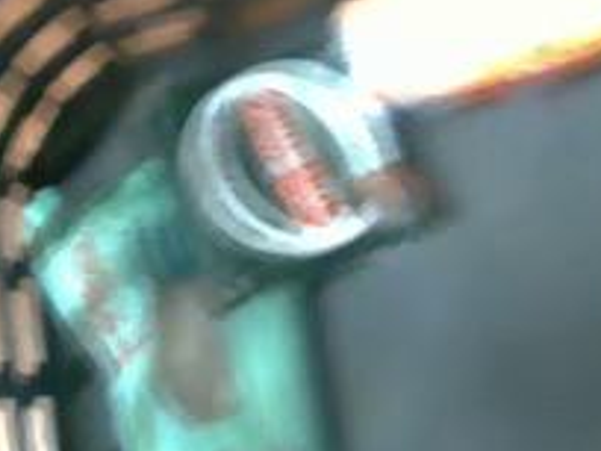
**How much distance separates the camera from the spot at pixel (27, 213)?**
Approximately 28.8 cm.

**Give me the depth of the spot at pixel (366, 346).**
29.4 cm, roughly.

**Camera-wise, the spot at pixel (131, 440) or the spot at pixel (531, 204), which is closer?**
the spot at pixel (131, 440)

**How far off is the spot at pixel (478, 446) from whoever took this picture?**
About 28.7 cm from the camera.

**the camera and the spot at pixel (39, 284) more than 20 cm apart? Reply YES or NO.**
YES

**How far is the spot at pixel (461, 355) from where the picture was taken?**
29.2 cm or so.

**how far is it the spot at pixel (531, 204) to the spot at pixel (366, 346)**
Somewhere around 6.4 cm.

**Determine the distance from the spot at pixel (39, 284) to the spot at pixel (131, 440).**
Approximately 6.2 cm.

